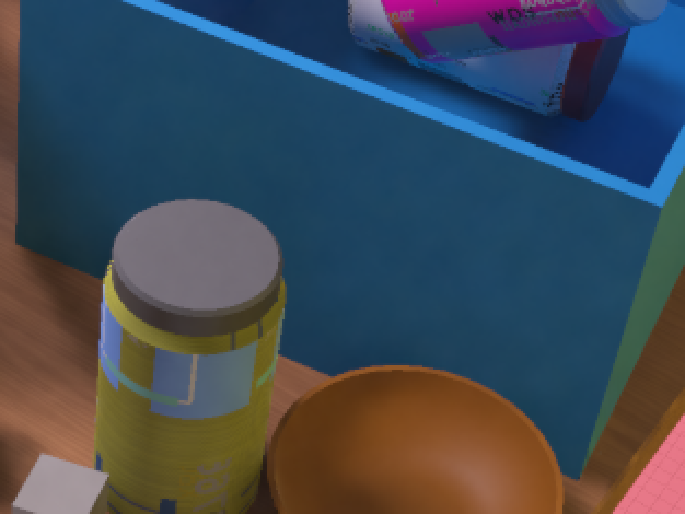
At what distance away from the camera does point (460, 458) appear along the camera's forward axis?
89.0 cm

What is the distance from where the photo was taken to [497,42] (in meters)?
0.97

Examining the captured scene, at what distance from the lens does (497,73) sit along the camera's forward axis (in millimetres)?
1055

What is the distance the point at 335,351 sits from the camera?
3.011 ft

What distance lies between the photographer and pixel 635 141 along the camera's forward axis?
1.09m
